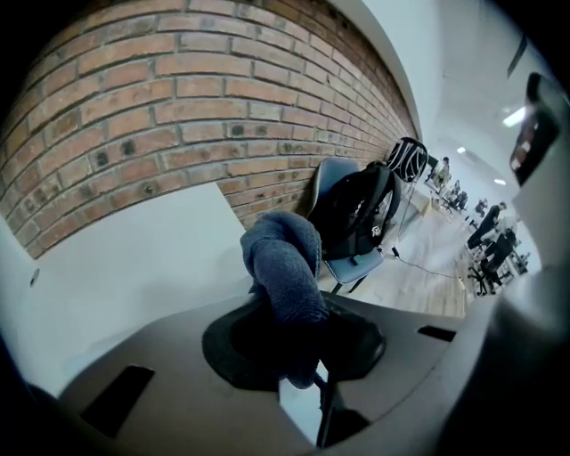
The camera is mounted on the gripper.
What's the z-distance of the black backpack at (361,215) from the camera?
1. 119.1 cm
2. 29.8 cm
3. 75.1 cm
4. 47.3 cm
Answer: 4
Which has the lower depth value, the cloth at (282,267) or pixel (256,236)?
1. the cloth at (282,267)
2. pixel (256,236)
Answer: 1
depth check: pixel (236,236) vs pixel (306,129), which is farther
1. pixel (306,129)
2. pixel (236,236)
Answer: 1
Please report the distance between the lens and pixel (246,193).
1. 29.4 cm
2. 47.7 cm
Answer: 2
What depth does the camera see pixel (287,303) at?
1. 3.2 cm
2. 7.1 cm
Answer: 2
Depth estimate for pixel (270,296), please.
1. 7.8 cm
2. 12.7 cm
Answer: 1
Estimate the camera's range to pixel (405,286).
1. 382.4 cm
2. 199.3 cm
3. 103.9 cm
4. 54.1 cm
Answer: 3
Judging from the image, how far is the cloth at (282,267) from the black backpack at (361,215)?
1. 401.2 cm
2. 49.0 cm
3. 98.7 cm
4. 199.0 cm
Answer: 2
